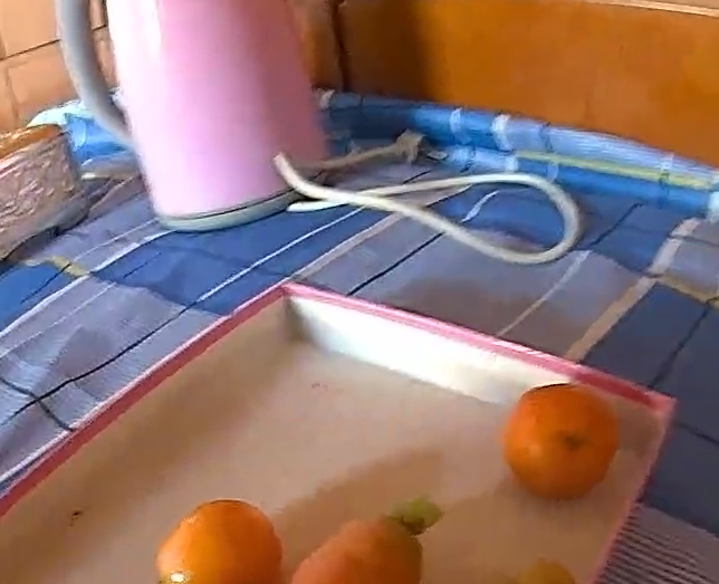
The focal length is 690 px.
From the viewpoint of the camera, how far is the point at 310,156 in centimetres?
52.0

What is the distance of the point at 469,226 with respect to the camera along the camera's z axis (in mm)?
443

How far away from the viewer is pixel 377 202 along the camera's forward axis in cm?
38.1

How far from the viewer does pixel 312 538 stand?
8.90 inches

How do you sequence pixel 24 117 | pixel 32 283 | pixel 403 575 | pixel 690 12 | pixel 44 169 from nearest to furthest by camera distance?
pixel 403 575, pixel 690 12, pixel 32 283, pixel 44 169, pixel 24 117

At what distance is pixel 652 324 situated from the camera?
1.060 ft

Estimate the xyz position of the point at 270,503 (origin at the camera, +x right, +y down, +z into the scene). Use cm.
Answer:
(-3.3, 7.7, 24.4)

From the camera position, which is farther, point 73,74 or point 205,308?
point 73,74

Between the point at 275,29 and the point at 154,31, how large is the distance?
0.278 feet

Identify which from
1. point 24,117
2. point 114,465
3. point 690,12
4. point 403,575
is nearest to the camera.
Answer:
point 403,575

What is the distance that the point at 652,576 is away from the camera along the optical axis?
0.196 meters

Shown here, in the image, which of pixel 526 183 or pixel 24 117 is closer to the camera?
pixel 526 183

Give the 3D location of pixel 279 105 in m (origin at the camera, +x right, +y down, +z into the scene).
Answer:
(-0.058, -0.138, 0.489)

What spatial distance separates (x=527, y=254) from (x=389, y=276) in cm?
8.2

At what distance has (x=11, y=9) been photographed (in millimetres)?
964

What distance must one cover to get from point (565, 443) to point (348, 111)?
46.7 centimetres

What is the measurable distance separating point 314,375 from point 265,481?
2.69 inches

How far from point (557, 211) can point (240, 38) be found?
0.246 meters

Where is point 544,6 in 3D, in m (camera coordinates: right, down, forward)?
(0.134, -0.229, 0.489)

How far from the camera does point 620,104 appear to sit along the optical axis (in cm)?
48.5

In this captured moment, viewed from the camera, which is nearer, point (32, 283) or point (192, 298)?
point (192, 298)

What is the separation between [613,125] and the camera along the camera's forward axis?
495mm

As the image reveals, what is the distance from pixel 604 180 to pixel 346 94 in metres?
0.260
